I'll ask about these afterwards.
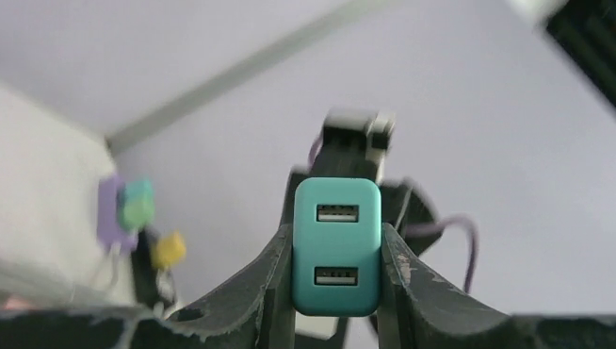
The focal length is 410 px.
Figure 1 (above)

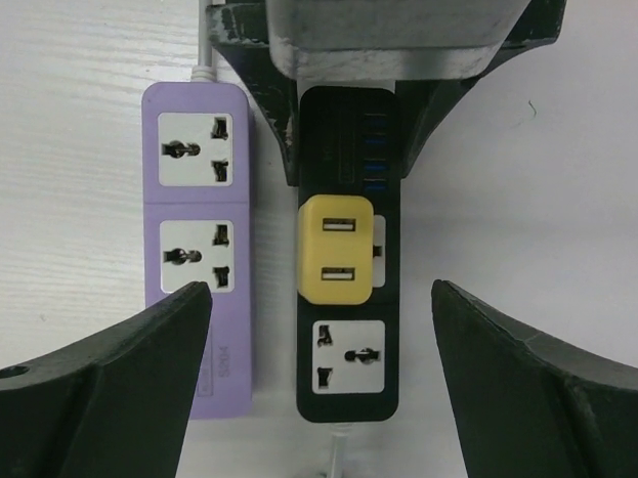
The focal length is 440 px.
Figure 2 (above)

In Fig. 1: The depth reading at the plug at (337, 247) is 11.3 centimeters.
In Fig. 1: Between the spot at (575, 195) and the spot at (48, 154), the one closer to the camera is the spot at (48, 154).
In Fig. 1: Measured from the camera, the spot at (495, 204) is 76.6 centimeters away.
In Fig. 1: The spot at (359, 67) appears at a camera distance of 88.3 centimeters.
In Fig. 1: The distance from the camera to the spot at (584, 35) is 277.4 centimeters.
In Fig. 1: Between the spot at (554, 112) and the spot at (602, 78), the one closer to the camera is the spot at (554, 112).
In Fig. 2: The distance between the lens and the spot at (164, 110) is 20.1 centimeters.
